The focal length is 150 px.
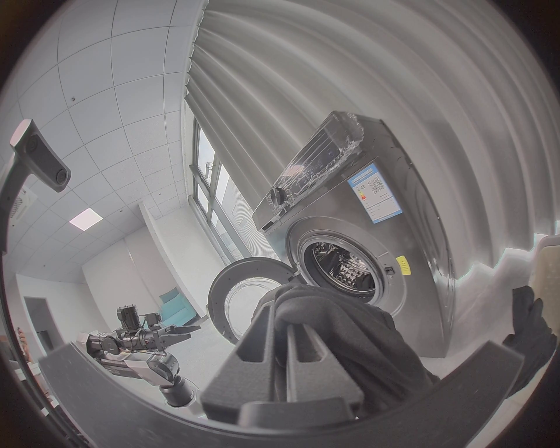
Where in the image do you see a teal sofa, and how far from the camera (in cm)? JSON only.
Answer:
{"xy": [175, 308], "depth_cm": 278.4}

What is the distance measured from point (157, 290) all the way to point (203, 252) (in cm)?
157.0

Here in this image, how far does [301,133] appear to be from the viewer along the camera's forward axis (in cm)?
78.8

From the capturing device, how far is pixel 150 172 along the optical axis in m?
2.196

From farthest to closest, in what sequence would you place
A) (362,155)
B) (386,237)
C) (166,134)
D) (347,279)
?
(166,134), (347,279), (386,237), (362,155)

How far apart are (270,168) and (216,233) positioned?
3.281 metres

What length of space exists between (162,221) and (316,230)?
4.450m

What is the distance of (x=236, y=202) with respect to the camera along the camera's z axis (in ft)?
7.768

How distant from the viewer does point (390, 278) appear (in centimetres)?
32.2

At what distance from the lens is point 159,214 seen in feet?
11.135

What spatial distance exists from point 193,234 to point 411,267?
432.7cm

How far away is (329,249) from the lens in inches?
33.22

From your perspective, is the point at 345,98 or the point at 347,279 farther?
the point at 347,279

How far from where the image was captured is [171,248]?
3.319 meters

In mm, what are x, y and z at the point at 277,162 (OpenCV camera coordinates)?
(-23, -419, 991)

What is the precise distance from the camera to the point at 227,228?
9.396 ft

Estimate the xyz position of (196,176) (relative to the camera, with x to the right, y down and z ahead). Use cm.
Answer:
(-175.5, -98.9, 284.0)

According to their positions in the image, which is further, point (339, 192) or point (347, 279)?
point (347, 279)
